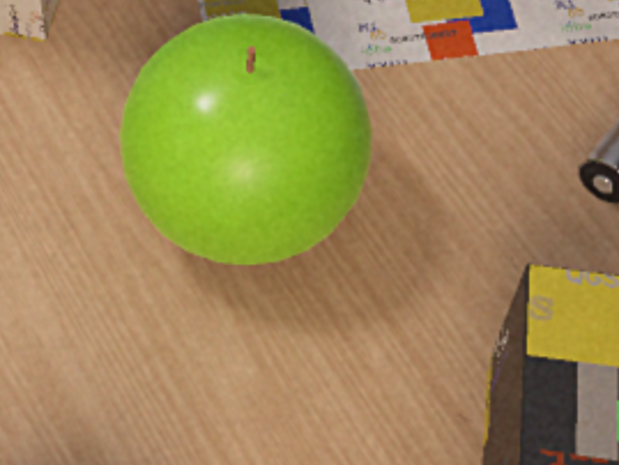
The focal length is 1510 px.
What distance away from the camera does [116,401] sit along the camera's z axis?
490mm

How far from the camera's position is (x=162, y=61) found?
1.579 feet

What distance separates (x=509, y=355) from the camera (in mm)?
461

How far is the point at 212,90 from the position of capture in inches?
18.32

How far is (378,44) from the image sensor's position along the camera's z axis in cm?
57.4
